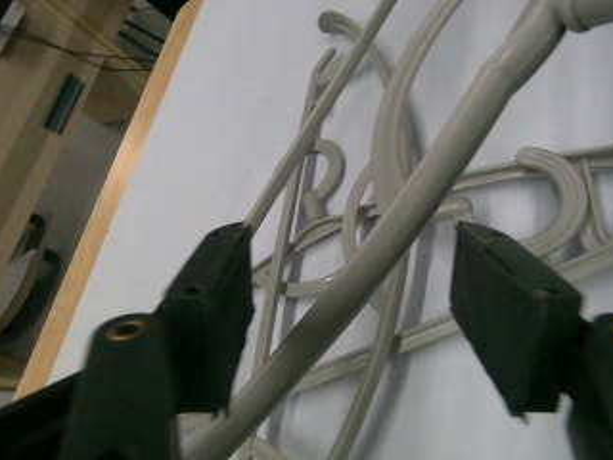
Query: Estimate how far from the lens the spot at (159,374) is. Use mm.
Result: 60 mm
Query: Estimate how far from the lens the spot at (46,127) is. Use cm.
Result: 134.2 cm
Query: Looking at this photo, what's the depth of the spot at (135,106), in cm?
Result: 175.7 cm
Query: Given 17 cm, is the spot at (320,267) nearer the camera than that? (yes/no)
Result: No
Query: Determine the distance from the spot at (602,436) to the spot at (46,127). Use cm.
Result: 159.7 cm
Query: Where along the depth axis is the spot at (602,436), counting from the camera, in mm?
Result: 60 mm
